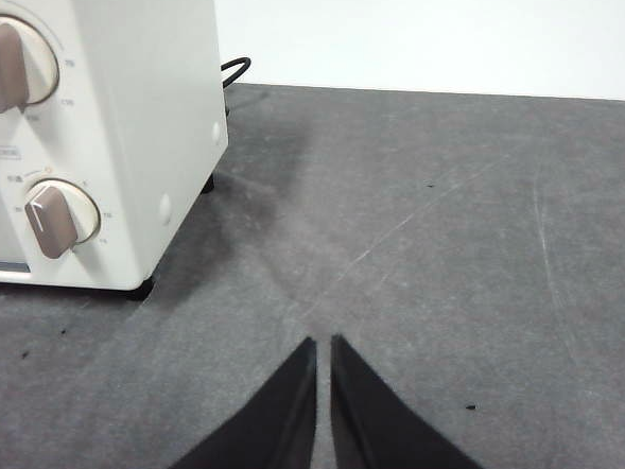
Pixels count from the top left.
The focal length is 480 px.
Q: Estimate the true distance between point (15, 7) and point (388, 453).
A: around 21.7 cm
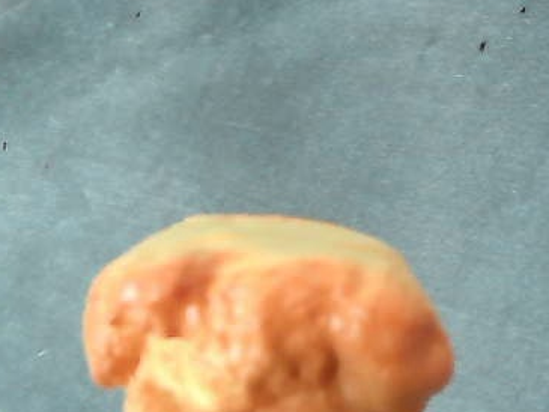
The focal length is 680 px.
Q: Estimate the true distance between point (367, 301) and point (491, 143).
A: around 23.7 cm
